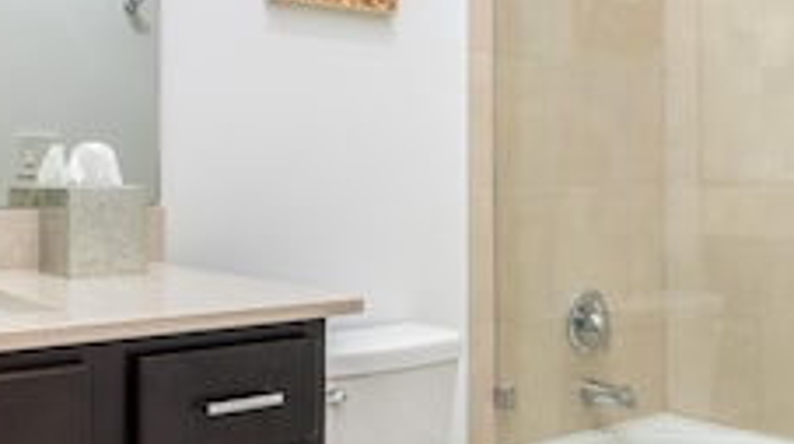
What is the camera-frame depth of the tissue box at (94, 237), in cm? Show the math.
Edges: (37, 231), (153, 231)
Physical size across the view: about 17.6 cm
Size in pixels = 153 - 37 = 116 px
Focal length: about 950 px
Depth = focal length * physical size / size in pixels = 950 * 17.6 / 116 = 144.1 cm
